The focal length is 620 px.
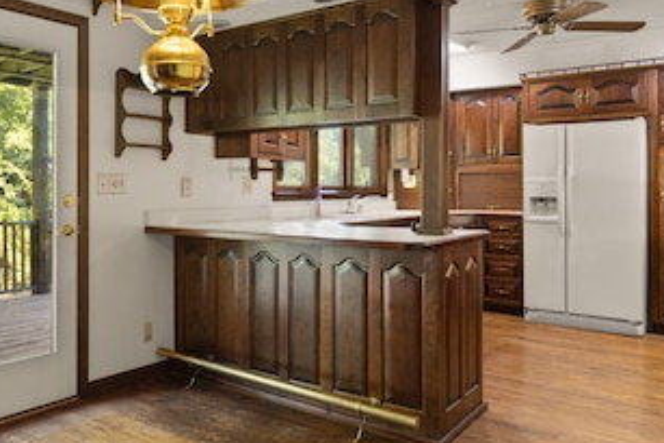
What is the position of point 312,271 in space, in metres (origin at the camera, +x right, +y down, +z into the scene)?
(-0.13, 0.27, 3.47)

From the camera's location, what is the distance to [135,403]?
3.44m

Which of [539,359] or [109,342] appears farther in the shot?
[539,359]

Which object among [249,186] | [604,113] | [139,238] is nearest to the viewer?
[139,238]

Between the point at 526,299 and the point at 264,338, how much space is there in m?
3.14

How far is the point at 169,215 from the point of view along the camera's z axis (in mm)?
3957

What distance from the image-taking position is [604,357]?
4.82 metres

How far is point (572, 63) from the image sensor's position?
5.84 metres

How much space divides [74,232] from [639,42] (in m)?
4.78

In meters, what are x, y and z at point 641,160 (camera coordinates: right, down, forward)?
(2.38, -0.50, 5.46)

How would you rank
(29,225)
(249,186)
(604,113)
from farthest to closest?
(604,113), (249,186), (29,225)

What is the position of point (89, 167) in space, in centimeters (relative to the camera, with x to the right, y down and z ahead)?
(-140, -31, 339)

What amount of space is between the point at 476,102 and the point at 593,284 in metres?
2.05

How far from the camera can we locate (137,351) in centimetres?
379

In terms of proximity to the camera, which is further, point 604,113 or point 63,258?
point 604,113

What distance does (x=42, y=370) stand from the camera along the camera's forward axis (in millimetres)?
3203

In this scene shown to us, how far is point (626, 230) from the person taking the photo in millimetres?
5539

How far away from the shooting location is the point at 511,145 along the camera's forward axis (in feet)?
21.1

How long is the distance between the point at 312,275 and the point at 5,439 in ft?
5.80

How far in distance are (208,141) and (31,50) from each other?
145 centimetres

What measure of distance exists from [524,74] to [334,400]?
3.87m

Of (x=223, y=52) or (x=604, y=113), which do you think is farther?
(x=604, y=113)

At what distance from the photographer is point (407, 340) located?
10.5ft
